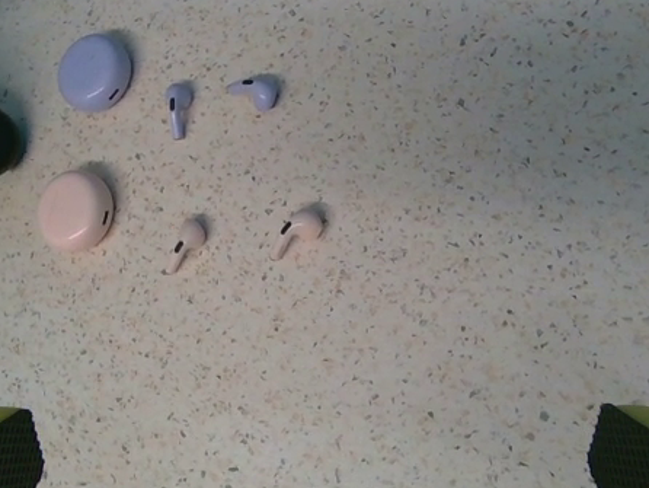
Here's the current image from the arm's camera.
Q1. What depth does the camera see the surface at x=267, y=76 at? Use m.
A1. approximately 0.313 metres

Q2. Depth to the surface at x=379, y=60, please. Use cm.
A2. approximately 29.0 centimetres

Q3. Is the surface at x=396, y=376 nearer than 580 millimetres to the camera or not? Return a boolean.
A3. true

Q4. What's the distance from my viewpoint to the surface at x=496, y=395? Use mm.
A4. approximately 247 millimetres

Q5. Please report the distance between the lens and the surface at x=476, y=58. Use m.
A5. approximately 0.272 metres

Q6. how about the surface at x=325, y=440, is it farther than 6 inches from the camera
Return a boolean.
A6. true

